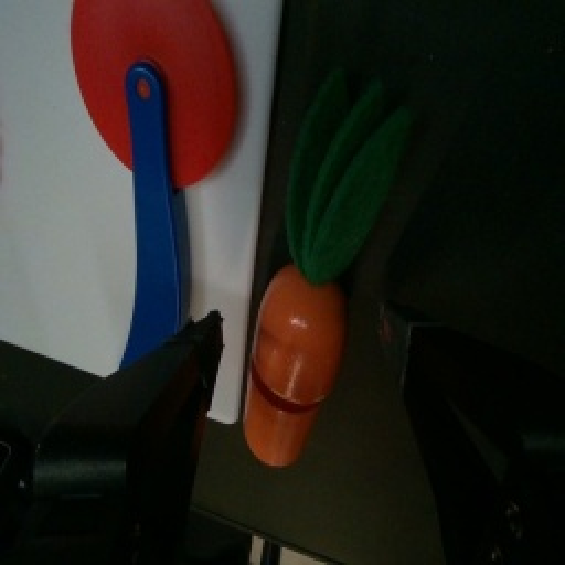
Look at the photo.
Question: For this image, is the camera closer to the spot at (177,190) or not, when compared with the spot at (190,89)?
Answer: No

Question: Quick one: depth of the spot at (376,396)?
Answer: 18.2 cm

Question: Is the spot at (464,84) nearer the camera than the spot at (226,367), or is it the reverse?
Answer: The spot at (464,84)

